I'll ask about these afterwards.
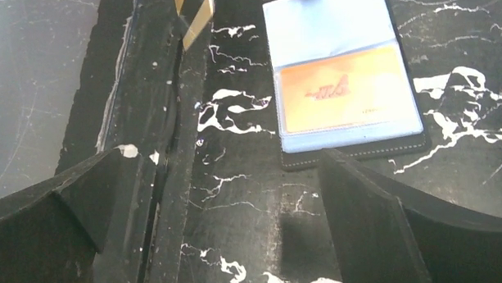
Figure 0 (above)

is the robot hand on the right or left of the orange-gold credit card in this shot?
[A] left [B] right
[A] left
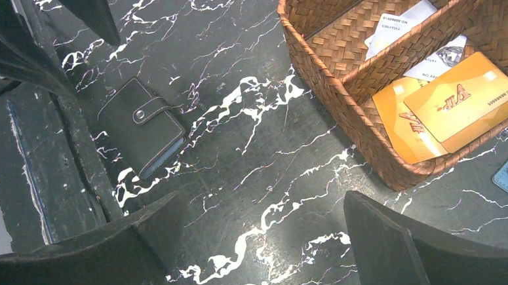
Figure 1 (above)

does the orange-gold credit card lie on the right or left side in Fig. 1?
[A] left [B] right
[B] right
